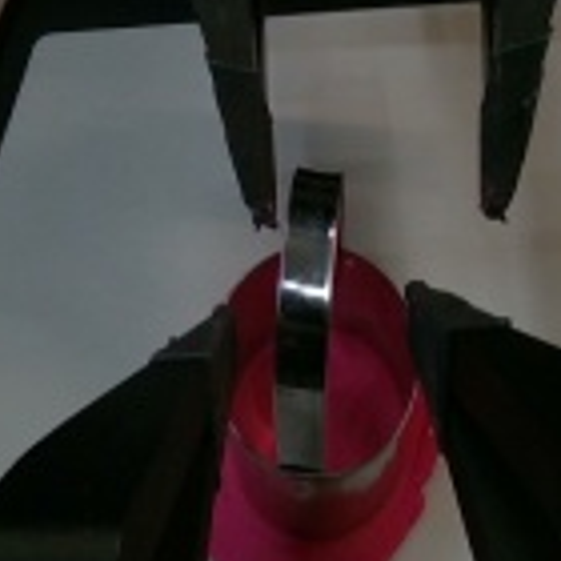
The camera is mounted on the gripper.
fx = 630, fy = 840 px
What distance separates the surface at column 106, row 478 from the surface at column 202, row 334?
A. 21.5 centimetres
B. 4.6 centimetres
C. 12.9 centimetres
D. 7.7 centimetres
B. 4.6 centimetres
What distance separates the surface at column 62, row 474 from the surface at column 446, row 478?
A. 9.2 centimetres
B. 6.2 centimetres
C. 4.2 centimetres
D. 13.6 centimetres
D. 13.6 centimetres
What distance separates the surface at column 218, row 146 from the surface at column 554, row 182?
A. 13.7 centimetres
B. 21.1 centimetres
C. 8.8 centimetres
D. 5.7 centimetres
A. 13.7 centimetres
